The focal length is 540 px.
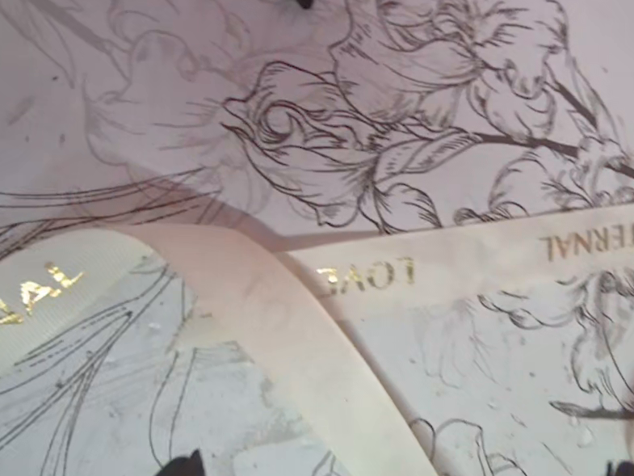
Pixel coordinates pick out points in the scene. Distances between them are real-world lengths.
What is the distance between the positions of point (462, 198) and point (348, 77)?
0.057m

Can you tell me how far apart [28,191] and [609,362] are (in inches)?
8.35

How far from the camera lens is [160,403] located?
172mm

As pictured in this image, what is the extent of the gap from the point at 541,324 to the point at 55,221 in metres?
0.166

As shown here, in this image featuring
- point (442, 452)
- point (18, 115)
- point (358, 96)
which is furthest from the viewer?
point (442, 452)

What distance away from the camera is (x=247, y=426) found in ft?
0.589

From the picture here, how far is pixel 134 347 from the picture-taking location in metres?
0.169

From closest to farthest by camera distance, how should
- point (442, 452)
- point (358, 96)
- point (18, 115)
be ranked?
1. point (18, 115)
2. point (358, 96)
3. point (442, 452)

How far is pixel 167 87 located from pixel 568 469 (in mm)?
198

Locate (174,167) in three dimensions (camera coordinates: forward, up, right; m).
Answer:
(0.166, 0.020, -0.040)

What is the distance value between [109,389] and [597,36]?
0.677 feet

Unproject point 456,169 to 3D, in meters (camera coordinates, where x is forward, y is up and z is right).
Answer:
(0.189, 0.024, 0.050)

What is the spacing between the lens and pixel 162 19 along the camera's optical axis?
0.161m

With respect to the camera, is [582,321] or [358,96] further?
[582,321]

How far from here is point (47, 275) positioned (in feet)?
0.530

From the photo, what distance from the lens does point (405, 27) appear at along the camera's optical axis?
0.179m

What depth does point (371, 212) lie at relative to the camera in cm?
18.2

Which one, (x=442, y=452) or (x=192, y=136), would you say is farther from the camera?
(x=442, y=452)

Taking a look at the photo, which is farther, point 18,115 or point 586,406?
point 586,406

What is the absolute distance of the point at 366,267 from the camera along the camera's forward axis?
0.603 ft

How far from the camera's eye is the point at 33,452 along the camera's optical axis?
0.166 meters

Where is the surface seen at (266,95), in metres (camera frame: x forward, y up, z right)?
(0.170, 0.042, -0.015)

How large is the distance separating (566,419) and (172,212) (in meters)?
0.164
